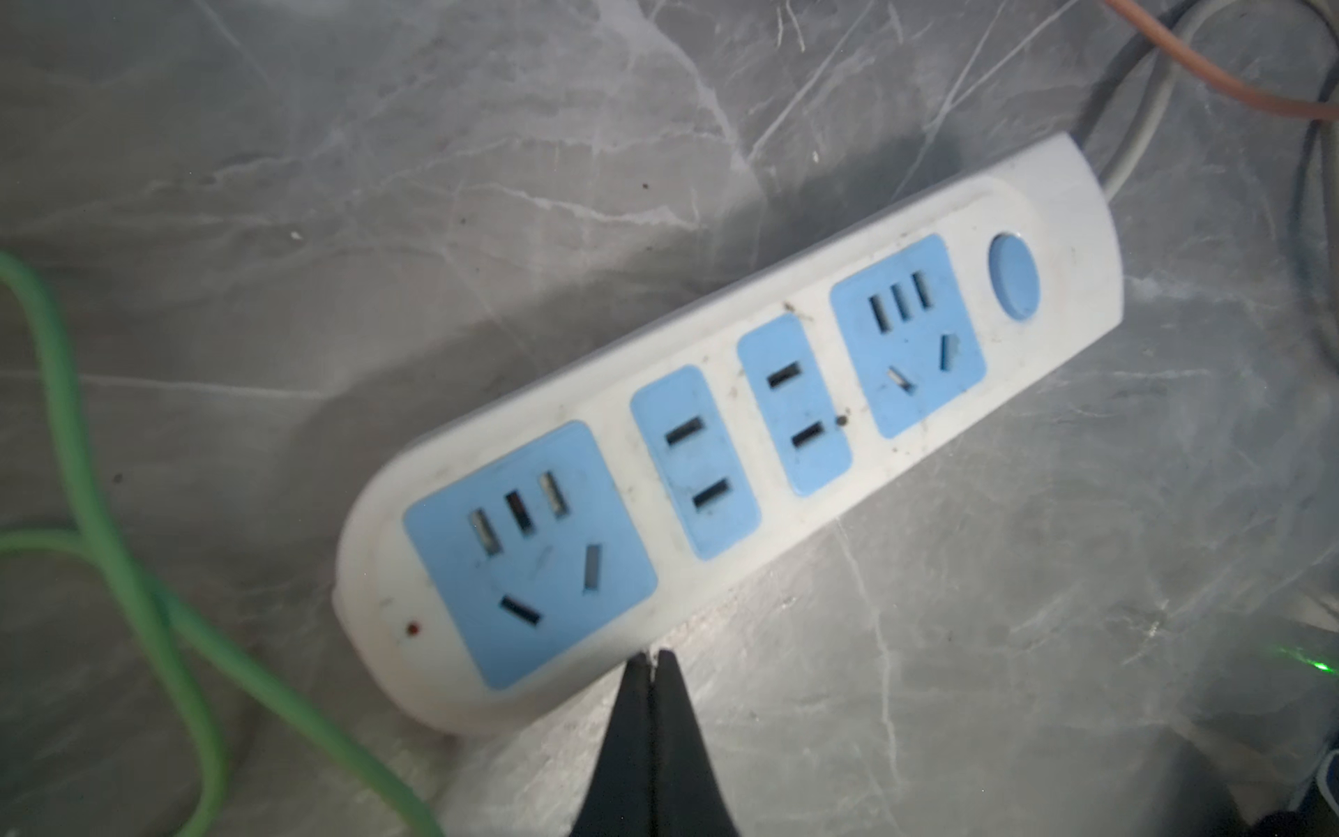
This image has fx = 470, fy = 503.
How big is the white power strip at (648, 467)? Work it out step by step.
Actual size ≈ 19.1 cm
Opposite edges: (361, 655), (1093, 177)
Size in pixels = √((1093 − 361)² + (655 − 177)²) = 874 px
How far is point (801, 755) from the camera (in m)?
0.13
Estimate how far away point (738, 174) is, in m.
0.12
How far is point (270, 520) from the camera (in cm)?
9.6
